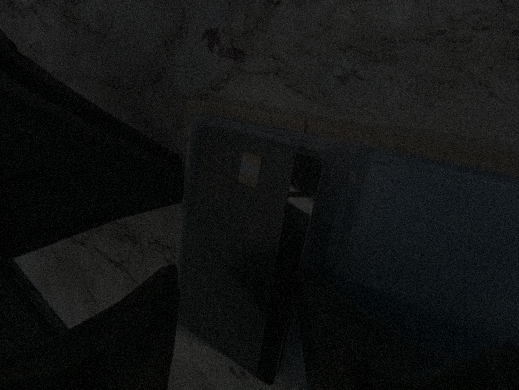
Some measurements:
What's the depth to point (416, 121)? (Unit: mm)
Around 128 mm
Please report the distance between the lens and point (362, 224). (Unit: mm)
Around 136 mm
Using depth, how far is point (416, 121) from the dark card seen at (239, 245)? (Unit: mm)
Around 74 mm
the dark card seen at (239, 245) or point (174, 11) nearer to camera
The dark card seen at (239, 245)
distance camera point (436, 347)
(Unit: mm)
Around 122 mm
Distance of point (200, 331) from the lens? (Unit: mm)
Around 180 mm
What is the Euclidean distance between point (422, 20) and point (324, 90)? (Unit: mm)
Around 35 mm
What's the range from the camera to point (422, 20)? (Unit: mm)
Around 125 mm
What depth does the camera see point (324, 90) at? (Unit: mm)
Around 146 mm
